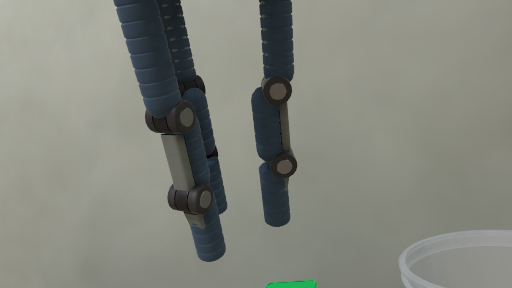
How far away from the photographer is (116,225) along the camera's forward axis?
3.088 feet

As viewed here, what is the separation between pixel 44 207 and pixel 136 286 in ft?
1.17

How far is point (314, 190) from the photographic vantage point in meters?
0.78

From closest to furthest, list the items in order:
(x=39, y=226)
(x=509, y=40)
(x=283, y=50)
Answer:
(x=283, y=50) < (x=509, y=40) < (x=39, y=226)

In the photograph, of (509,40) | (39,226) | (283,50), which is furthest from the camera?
(39,226)

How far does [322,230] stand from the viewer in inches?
30.85

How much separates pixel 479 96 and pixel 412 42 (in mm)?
165

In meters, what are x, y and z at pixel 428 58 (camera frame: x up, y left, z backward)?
(0.170, -0.343, -0.698)

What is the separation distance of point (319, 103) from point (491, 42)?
340 millimetres

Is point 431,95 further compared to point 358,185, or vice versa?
point 358,185

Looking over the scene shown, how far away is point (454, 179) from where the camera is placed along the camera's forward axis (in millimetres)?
700

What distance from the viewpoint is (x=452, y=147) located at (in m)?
0.70

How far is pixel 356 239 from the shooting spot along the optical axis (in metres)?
0.76

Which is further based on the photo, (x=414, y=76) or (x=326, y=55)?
(x=326, y=55)

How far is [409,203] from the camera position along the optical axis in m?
0.73

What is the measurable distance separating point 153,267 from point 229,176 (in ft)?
1.08

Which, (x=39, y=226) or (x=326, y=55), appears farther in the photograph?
(x=39, y=226)

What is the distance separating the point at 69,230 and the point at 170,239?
0.32 meters

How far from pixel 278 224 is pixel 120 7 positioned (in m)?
0.14

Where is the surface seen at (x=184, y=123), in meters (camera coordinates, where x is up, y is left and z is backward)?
(0.009, 0.031, -0.152)

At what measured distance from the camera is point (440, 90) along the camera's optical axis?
696mm

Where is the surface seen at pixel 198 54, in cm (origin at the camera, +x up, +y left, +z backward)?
(21.4, 13.7, -83.8)

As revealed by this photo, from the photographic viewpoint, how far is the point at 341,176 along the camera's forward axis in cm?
76.3
